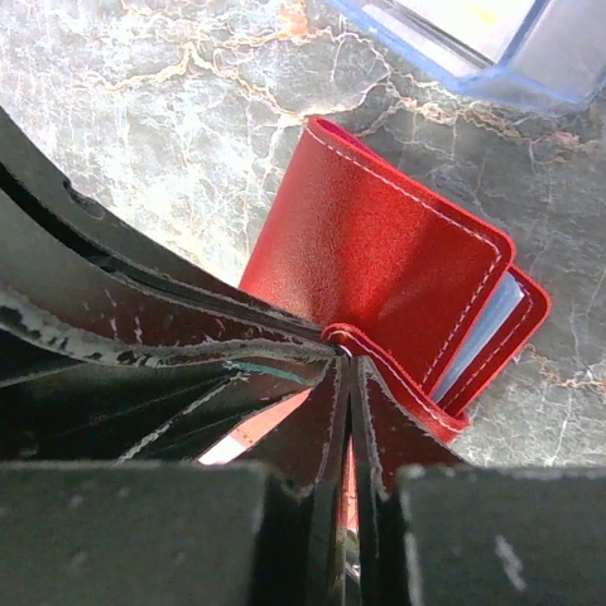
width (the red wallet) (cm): 4.8
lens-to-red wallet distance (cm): 14.5
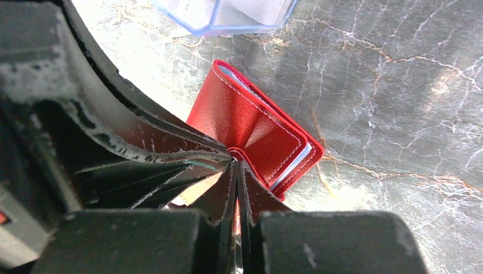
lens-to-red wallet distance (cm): 14.6
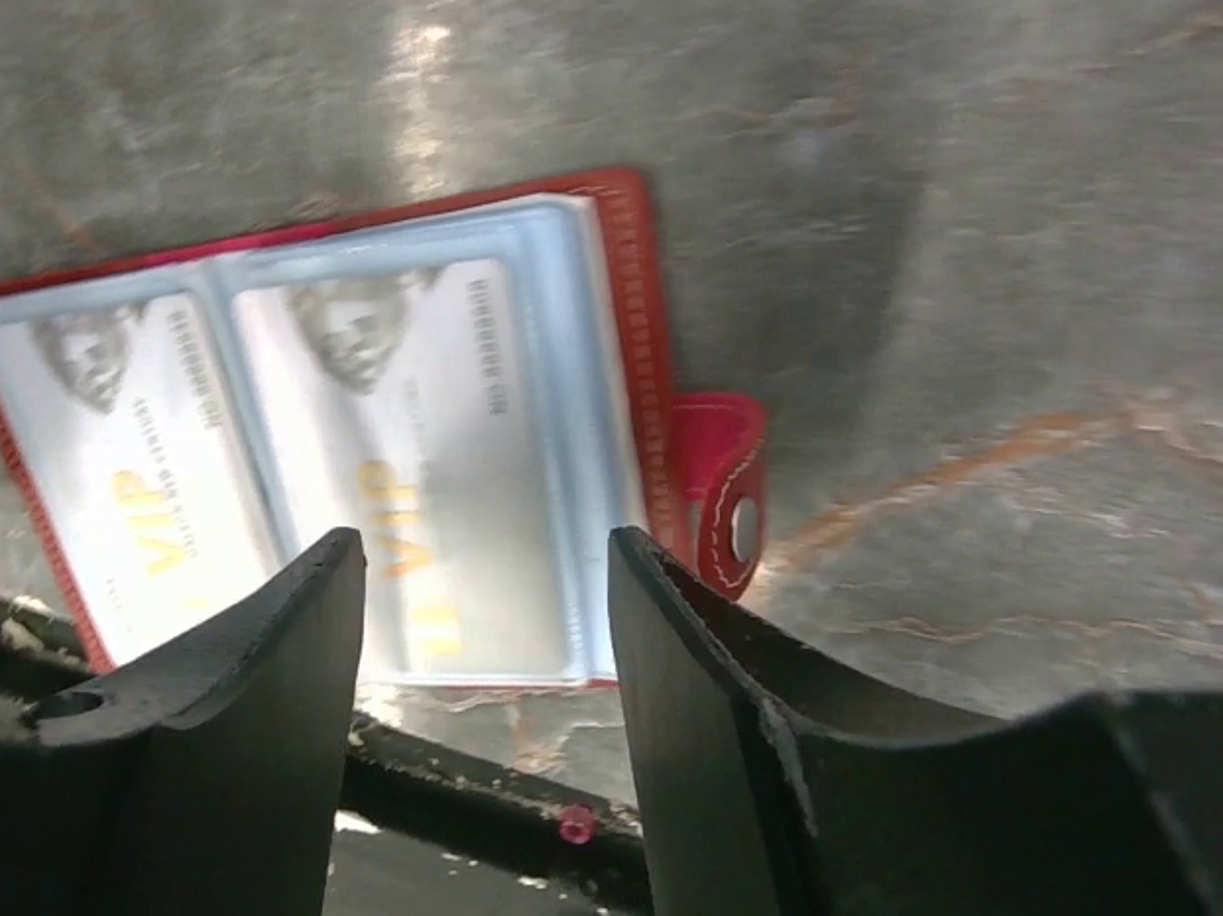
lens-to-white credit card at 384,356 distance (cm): 16.2
